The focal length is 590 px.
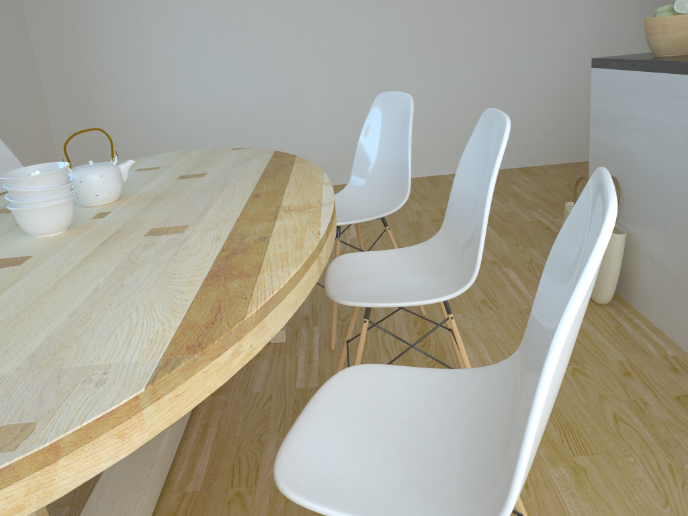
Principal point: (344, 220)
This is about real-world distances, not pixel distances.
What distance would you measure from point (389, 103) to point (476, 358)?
1.06 metres

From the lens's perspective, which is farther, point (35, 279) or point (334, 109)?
point (334, 109)

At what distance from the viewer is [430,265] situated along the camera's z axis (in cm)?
174

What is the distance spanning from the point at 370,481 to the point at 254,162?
55.3 inches

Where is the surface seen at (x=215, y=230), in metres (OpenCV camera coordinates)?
(-0.29, 0.02, 1.32)

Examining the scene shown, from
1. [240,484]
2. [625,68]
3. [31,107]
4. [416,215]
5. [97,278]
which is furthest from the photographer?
[31,107]

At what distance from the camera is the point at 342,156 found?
4.88 metres

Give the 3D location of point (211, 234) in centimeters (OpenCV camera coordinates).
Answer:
(-29, 3, 129)

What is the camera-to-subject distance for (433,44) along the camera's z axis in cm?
465

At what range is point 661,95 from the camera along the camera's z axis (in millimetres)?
2014

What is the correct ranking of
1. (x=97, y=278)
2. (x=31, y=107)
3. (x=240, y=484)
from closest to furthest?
1. (x=97, y=278)
2. (x=240, y=484)
3. (x=31, y=107)

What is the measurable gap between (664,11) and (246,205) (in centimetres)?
171

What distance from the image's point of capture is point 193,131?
479 centimetres

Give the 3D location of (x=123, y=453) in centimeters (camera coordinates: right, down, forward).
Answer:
(-25, 27, 69)

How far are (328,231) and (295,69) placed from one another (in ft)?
11.9

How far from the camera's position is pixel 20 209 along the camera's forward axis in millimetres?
1344

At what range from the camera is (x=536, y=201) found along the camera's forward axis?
3915mm

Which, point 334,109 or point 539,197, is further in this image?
point 334,109

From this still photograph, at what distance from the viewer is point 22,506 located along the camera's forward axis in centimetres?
61

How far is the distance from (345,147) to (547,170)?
1626 millimetres

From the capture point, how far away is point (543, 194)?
4075mm

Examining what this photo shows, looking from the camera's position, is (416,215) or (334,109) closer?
(416,215)

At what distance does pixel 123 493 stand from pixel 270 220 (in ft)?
2.53
